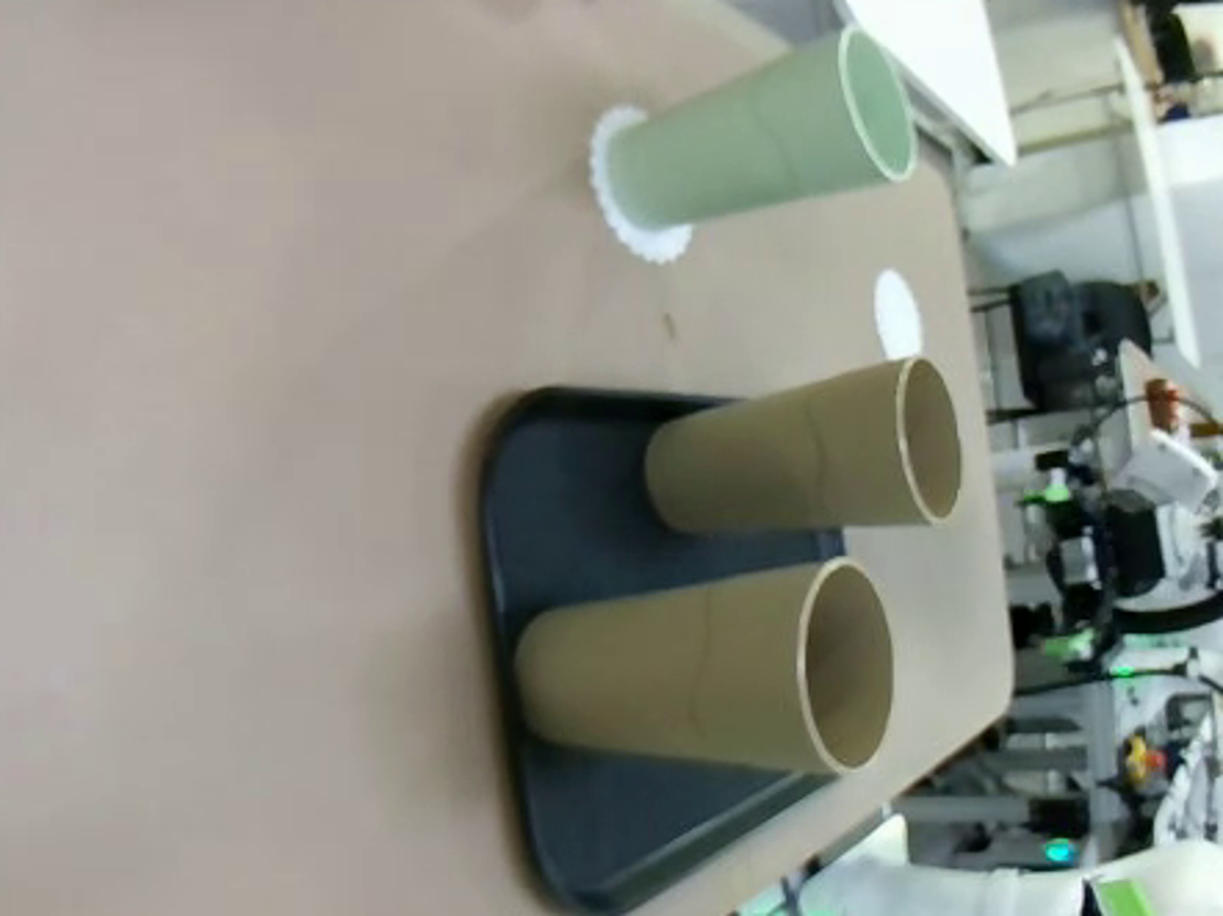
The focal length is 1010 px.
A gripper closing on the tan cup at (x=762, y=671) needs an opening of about 71 millimeters.
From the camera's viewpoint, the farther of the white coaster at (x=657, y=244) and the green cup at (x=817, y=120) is the white coaster.
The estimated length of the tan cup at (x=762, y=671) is 167 millimeters.
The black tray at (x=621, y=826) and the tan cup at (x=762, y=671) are 186 millimeters apart.
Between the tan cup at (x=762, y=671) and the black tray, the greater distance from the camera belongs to the black tray.
